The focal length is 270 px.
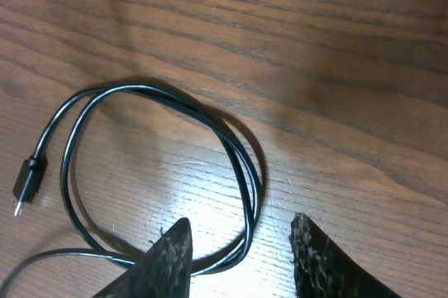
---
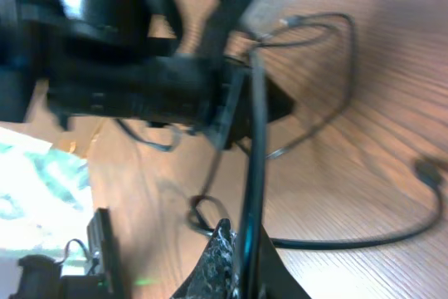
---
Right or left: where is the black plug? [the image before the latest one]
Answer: left
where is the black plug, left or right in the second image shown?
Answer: right
